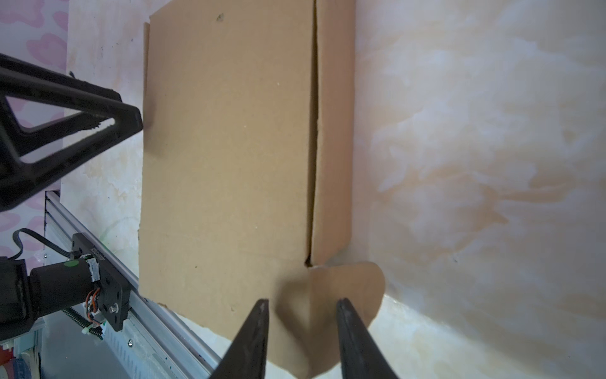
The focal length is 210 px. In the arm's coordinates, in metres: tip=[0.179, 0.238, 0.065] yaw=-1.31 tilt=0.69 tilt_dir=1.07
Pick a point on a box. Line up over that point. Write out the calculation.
Box: at (249, 101)
Where the gripper would land: (299, 311)
Gap right in the image ≈ -0.033 m
Gap up in the image ≈ 0.095 m
Image right, in the arm's axes = (cos(yaw), sin(yaw)) = (cos(-1.31), sin(-1.31)) = (0.258, -0.966)
Image up, in the arm's axes = (-sin(yaw), cos(yaw)) = (0.966, 0.258)
Move = gap right × image right + gap up × image up = -0.033 × (0.258, -0.966) + 0.095 × (0.966, 0.258) = (0.083, 0.056) m
New position = tip + move = (0.179, 0.238) + (0.083, 0.056) = (0.262, 0.294) m
Distance to move = √(0.083² + 0.056²) = 0.100 m
Lined up to begin with (within 0.02 m)? 0.100 ≥ 0.02, so no
